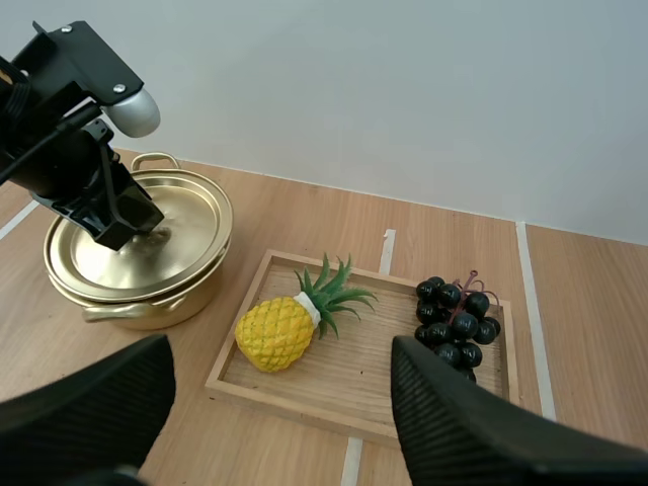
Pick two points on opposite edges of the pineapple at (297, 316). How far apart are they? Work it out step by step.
Physical size ≈ 10.6 cm
Edges: (242, 351), (344, 288)
Apparent size = √((344 − 242)² + (351 − 288)²) = 120 px
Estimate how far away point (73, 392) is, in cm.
7.6
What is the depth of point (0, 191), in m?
0.509
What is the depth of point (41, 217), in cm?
48.2
